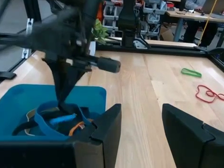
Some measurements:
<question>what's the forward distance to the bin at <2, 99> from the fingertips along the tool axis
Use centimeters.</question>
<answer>Something like 14.4 centimeters.</answer>
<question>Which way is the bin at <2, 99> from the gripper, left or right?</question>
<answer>Left, no doubt.</answer>
